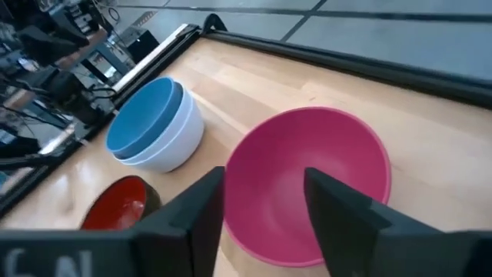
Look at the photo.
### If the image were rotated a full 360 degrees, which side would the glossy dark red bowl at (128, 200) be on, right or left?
left

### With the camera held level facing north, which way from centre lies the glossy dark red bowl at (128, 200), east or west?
west

